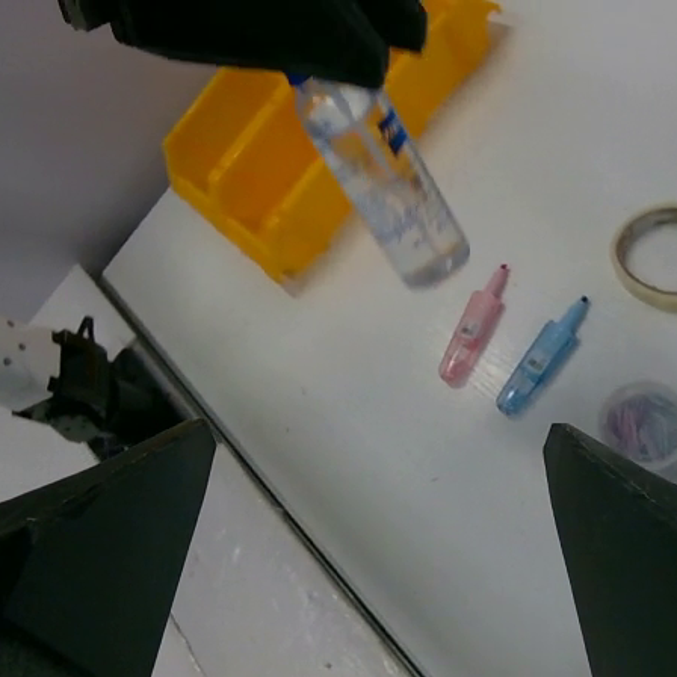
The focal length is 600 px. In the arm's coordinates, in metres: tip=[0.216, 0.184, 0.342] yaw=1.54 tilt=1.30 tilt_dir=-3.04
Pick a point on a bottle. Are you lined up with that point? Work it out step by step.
Bottle: at (352, 124)
Where the gripper would land if lowered straight down: (590, 546)
Gap right in the picture ≈ -0.014 m
Gap up in the picture ≈ 0.113 m
Picture right, in the arm's axes = (cos(yaw), sin(yaw)) = (cos(1.54), sin(1.54)) = (0.031, 1.000)
Picture up, in the arm's axes = (-sin(yaw), cos(yaw)) = (-1.000, 0.031)
Move = gap right * picture right + gap up * picture up = -0.014 * (0.031, 1.000) + 0.113 * (-1.000, 0.031) = (-0.113, -0.010) m
New position = tip + move = (0.216, 0.184) + (-0.113, -0.010) = (0.103, 0.174) m
Length of the move = sqrt((-0.113)^2 + (-0.010)^2) = 0.113 m
Lined up (within 0.02 m)? 0.113 >= 0.02, so no
